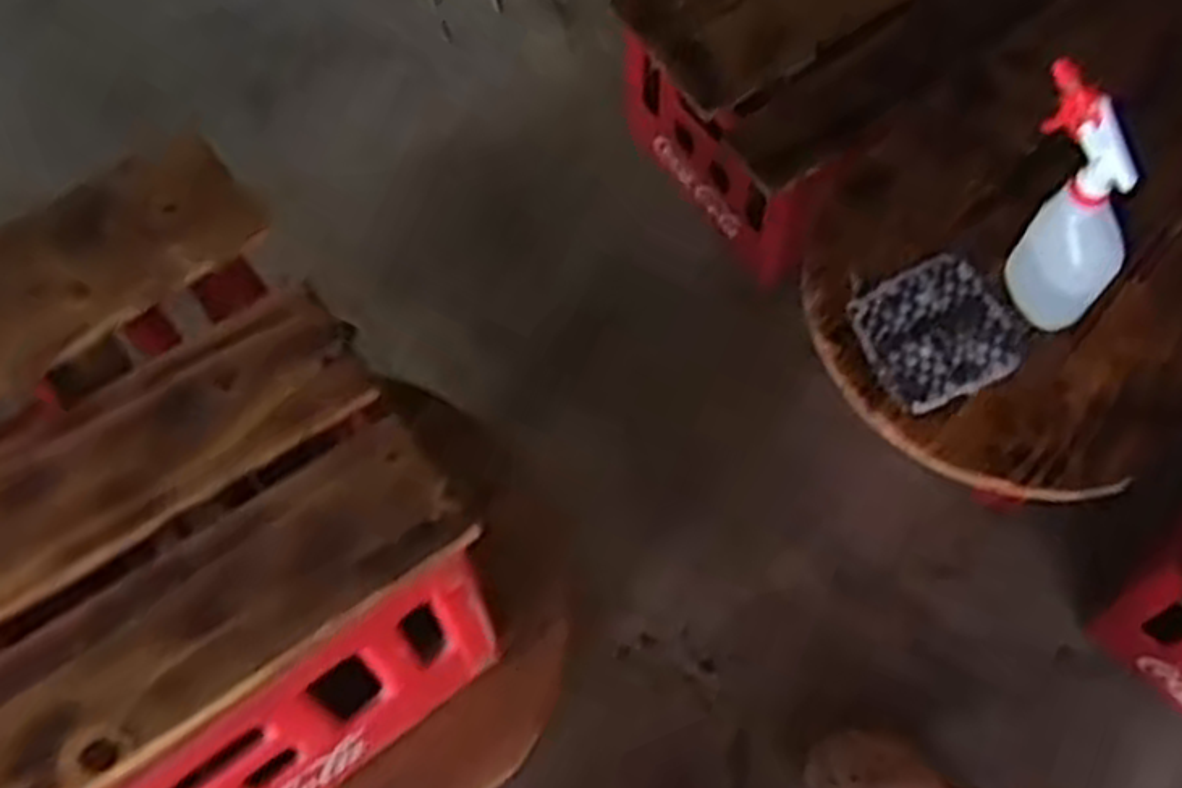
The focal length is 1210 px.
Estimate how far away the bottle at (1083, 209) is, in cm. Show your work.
Edges: (1106, 92), (1047, 333)
True size ~ 20.3 cm
Size in pixels = sqrt((1106 - 1047)**2 + (333 - 92)**2) = 248 px
Distance = focal length * true size / size in pixels = 1210 * 20.3 / 248 = 99.0 cm
